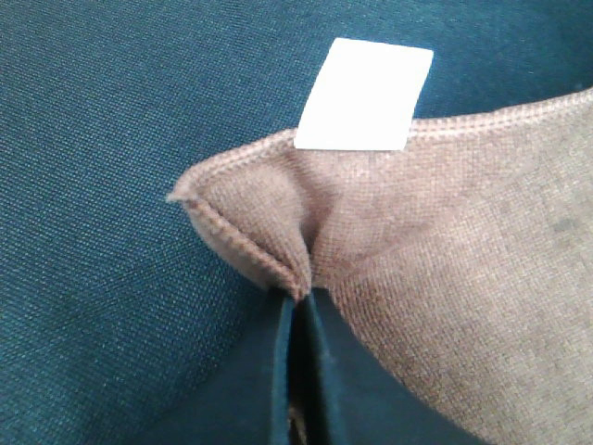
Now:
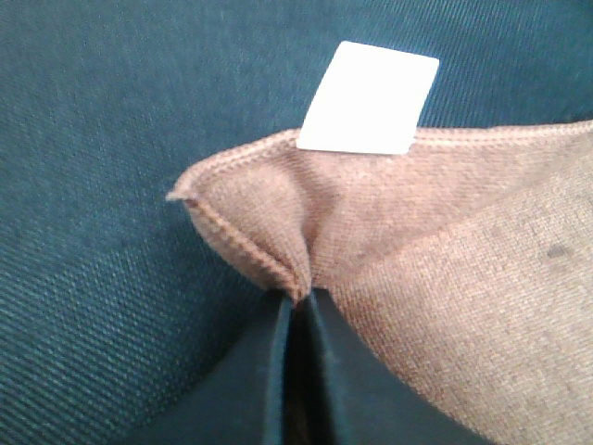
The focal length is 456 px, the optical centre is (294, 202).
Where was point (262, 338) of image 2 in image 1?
on the gripper
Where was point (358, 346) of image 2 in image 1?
on the gripper
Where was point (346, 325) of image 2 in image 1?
on the gripper
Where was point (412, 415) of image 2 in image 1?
on the gripper
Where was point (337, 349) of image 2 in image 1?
on the gripper
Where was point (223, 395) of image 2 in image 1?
on the gripper
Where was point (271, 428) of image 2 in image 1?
on the gripper
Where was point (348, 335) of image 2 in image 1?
on the gripper
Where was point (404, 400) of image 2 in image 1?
on the gripper
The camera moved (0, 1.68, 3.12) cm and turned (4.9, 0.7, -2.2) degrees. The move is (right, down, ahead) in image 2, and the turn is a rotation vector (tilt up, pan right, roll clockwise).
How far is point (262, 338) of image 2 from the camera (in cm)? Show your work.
In image 1: it moves with the camera, so can't triangulate
Depth by eye ~ 9.0 cm
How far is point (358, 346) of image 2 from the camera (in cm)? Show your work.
In image 1: it moves with the camera, so can't triangulate
Depth by eye ~ 8.8 cm
